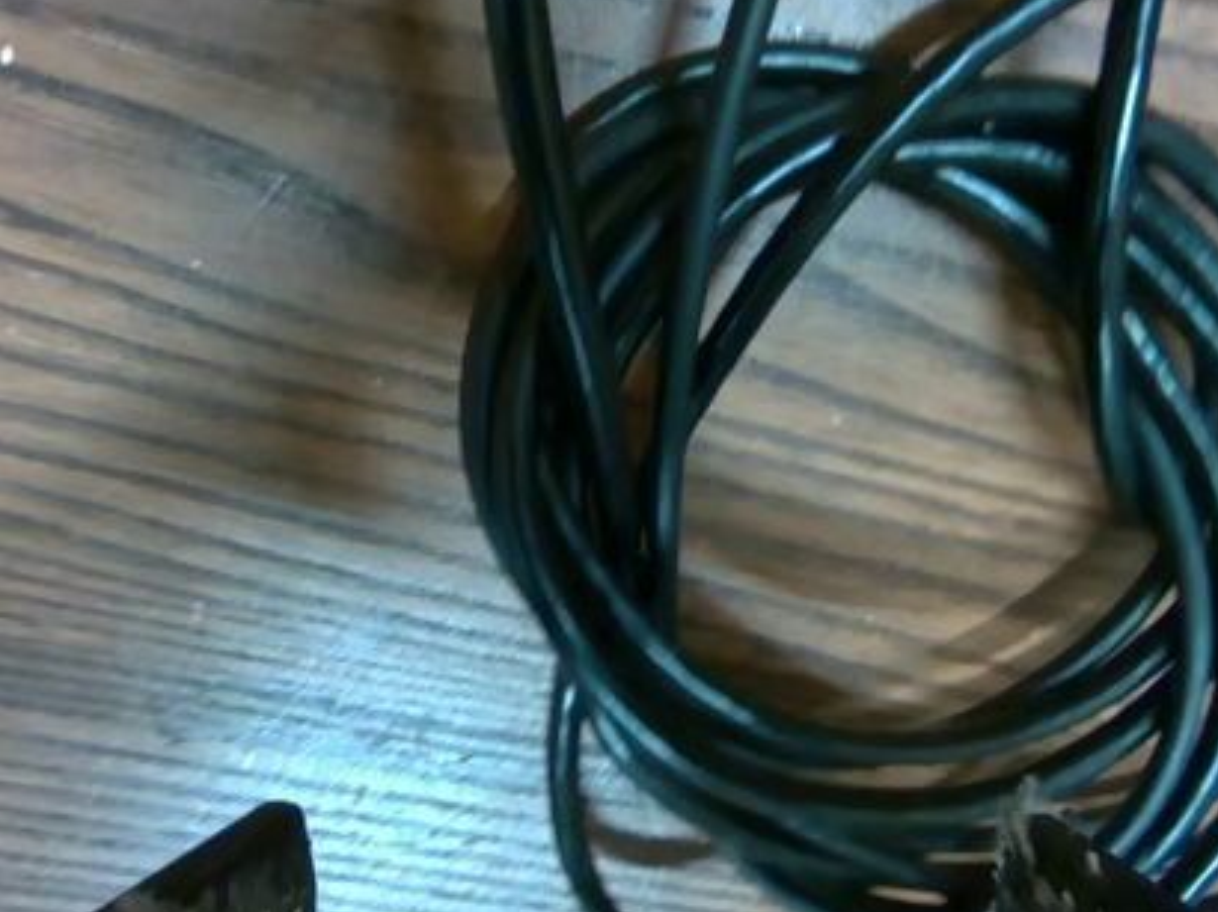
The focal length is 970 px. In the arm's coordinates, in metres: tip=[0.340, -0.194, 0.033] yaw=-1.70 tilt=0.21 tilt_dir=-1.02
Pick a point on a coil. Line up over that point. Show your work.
Coil: pixel (901, 458)
Spot straight below the gripper: (624, 730)
Gap right in the picture ≈ 0.040 m
Gap up in the picture ≈ 0.028 m
Picture right, in the arm's axes = (cos(yaw), sin(yaw)) = (cos(-1.70), sin(-1.70)) = (-0.129, -0.992)
Picture up, in the arm's axes = (-sin(yaw), cos(yaw)) = (0.992, -0.129)
Move = gap right · picture right + gap up · picture up = 0.040 · (-0.129, -0.992) + 0.028 · (0.992, -0.129) = (0.023, -0.043) m
New position = tip + move = (0.340, -0.194) + (0.023, -0.043) = (0.363, -0.237) m
Length of the move = √(0.023² + (-0.043)²) = 0.049 m
Lined up to begin with (within 0.02 m)? 0.049 ≥ 0.02, so no
